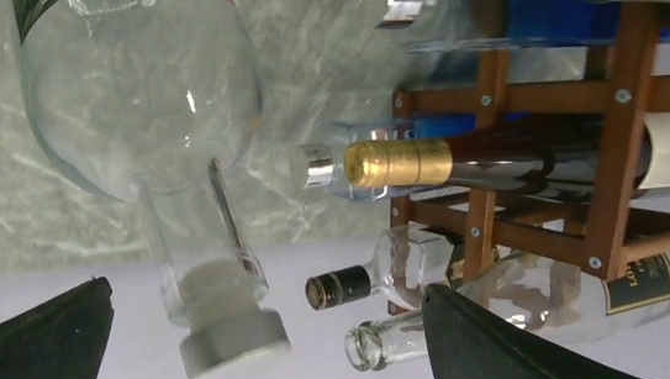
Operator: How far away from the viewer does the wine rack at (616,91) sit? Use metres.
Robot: 0.333 metres
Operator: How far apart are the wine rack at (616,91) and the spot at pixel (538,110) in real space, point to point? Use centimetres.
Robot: 6.2 centimetres
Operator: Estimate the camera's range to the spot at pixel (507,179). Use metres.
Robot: 0.377 metres
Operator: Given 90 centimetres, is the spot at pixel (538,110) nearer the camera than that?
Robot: yes
